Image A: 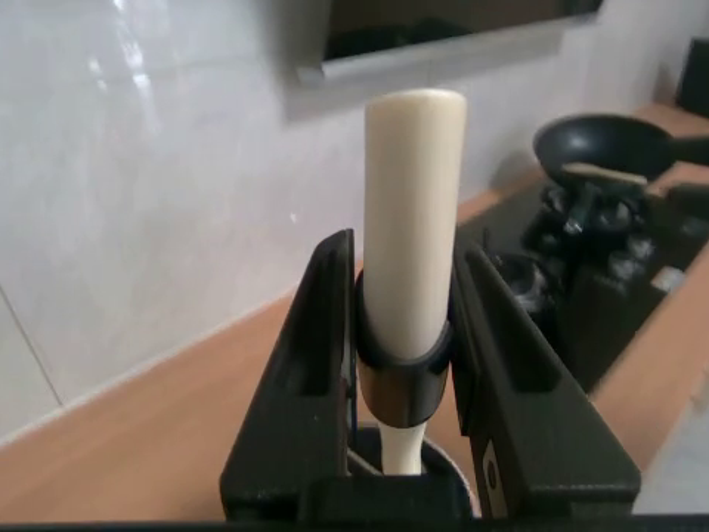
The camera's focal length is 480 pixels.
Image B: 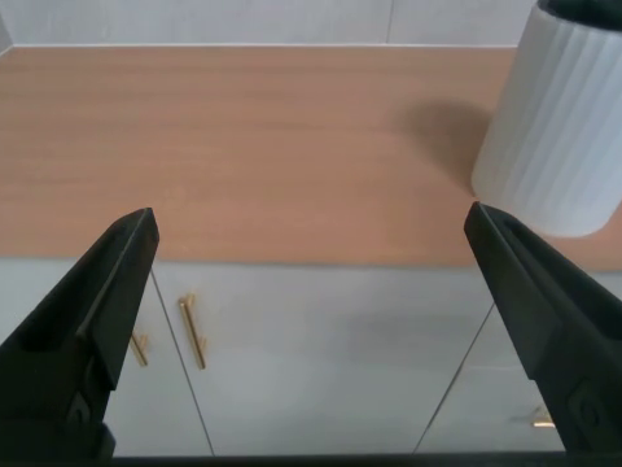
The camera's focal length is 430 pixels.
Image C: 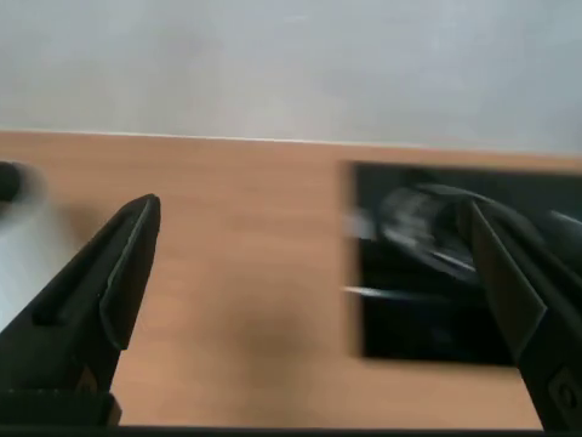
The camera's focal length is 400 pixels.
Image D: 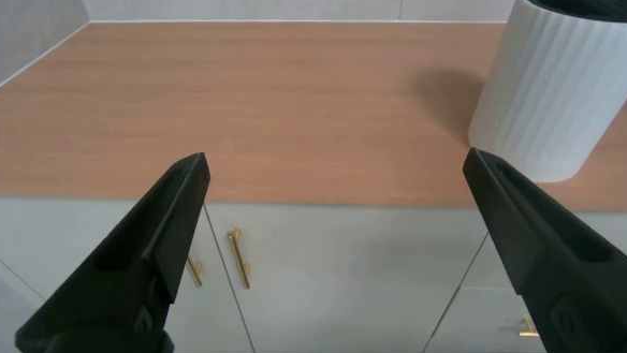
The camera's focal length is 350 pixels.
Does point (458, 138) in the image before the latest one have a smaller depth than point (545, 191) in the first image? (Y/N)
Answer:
Y
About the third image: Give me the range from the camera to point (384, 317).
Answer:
521 millimetres
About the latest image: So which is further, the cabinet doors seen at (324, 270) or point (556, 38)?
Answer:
the cabinet doors seen at (324, 270)
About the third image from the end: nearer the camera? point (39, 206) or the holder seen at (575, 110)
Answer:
the holder seen at (575, 110)
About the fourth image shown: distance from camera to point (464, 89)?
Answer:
610 millimetres
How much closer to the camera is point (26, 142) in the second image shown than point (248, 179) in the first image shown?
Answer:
153 millimetres
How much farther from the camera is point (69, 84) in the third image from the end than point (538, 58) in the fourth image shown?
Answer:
340 millimetres
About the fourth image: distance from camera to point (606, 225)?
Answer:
471 millimetres
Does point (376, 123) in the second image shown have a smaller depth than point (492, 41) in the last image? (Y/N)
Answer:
Y
